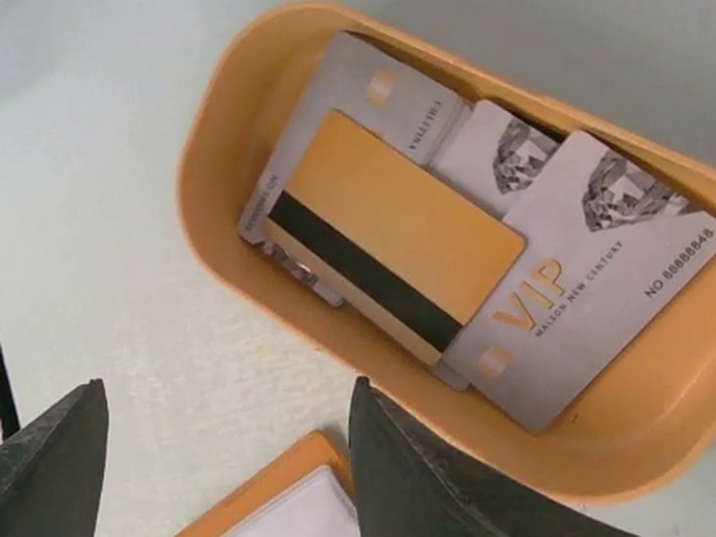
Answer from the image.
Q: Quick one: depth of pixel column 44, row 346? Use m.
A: 0.359 meters.
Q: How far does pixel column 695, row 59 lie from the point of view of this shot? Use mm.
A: 239 millimeters.
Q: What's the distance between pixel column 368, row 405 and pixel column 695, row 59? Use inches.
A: 6.6 inches.
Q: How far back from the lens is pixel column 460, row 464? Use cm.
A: 10.2 centimeters.
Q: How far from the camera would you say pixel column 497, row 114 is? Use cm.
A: 25.1 centimeters.
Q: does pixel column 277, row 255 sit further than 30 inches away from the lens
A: No.
